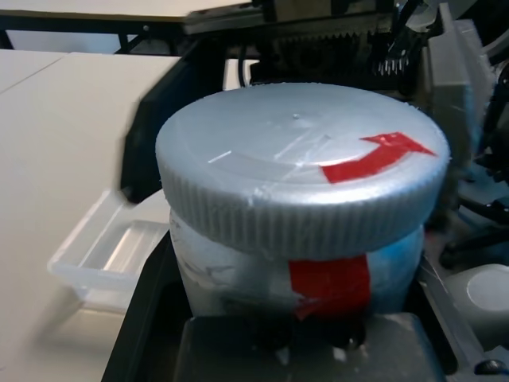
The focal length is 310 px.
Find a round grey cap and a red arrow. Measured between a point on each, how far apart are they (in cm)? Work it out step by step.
Round grey cap: at (313, 171), depth ~ 5.6 cm
Red arrow: at (394, 146), depth ~ 6.2 cm
Difference in the image plane ~ 1.8 cm
Depth difference = 6.2 - 5.6 = 0.6 cm
Straight-line distance = sqrt(difference in the image plane**2 + depth difference**2) = sqrt(1.8**2 + 0.6**2) = 1.9 cm
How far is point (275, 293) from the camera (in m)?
0.060
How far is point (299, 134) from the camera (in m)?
0.066
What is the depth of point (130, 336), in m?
0.068
